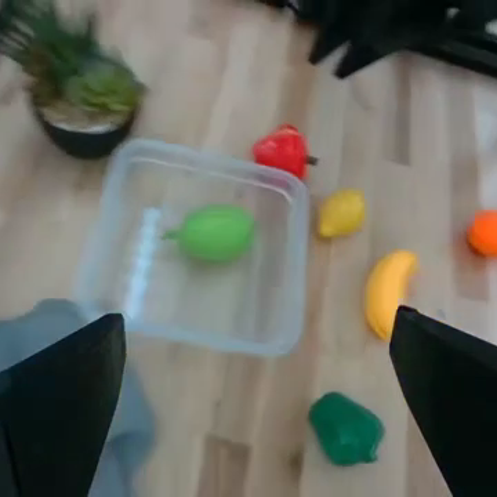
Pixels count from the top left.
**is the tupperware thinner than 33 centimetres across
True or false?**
true

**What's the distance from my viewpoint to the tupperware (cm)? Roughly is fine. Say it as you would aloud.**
forty centimetres

